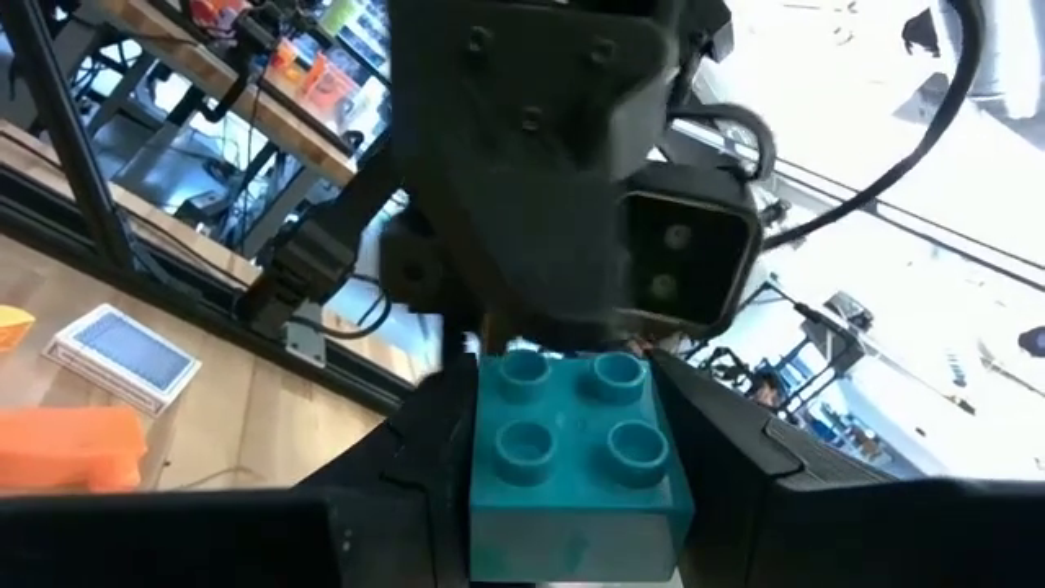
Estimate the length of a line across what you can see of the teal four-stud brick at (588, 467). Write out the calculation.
Actual size: about 3.2 cm
Edge pixels: (472, 464), (683, 470)
Apparent size = sqrt((683 - 472)^2 + (470 - 464)^2) = 211 px
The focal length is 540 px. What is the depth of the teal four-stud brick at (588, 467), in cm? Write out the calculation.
Depth = focal length * actual size / apparent size = 540 * 3.2 / 211 = 8.2 cm
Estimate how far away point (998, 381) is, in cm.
403.2
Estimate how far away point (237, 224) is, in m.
2.16
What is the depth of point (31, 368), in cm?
37.7
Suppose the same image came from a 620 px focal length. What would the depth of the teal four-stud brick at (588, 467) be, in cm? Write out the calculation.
Depth = focal length * actual size / apparent size = 620 * 3.2 / 211 = 9.4 cm
